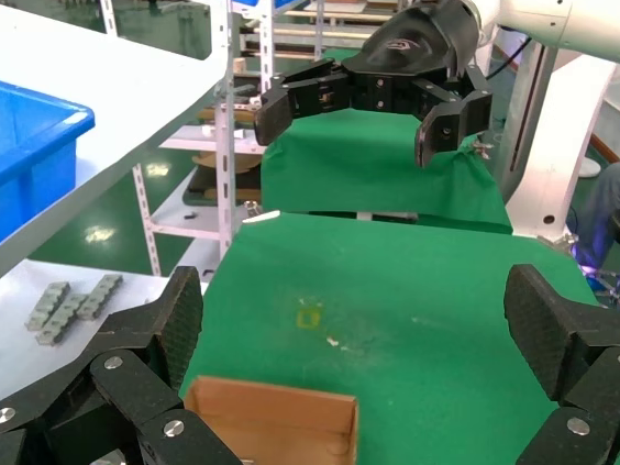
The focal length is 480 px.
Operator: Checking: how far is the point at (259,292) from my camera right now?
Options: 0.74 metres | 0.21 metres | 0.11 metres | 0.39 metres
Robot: 0.74 metres
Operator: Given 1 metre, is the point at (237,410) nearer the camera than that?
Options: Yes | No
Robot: Yes
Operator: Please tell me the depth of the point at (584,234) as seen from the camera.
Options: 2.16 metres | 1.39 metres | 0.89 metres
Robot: 2.16 metres
